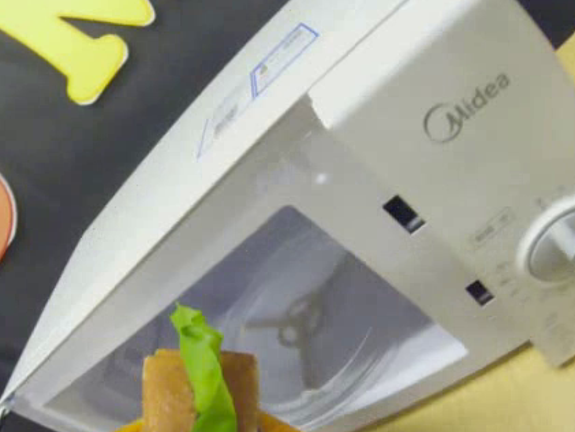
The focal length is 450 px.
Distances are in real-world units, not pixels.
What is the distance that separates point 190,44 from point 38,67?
0.22m

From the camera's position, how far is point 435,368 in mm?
271

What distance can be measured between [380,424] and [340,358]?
69 millimetres

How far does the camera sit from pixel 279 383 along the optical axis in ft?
1.12

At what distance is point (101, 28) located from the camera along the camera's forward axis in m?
0.51

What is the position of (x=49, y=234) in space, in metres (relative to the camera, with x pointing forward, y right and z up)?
(0.644, -0.390, -0.030)

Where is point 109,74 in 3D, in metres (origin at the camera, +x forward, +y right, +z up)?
(0.538, -0.233, 0.228)

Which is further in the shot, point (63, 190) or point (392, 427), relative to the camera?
point (63, 190)

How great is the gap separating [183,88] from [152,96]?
0.150 ft

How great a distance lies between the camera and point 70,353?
8.86 inches

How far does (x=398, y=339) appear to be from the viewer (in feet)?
1.00

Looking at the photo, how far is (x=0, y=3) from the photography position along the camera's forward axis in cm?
45.6

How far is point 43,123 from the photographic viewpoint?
554 millimetres

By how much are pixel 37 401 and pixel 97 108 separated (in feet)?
1.51

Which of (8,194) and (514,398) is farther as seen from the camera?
(8,194)

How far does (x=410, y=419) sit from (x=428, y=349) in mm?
62

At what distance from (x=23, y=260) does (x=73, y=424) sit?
20.42 inches

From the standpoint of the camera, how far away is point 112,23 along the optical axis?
19.96 inches

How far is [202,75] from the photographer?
1.823 ft

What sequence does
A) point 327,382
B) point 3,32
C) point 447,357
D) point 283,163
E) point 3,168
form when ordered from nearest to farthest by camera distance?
1. point 283,163
2. point 447,357
3. point 327,382
4. point 3,32
5. point 3,168

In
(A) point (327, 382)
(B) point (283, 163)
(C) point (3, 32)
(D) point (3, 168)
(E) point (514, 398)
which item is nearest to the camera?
(B) point (283, 163)

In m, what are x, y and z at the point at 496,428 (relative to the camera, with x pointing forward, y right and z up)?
(0.223, 0.142, -0.143)
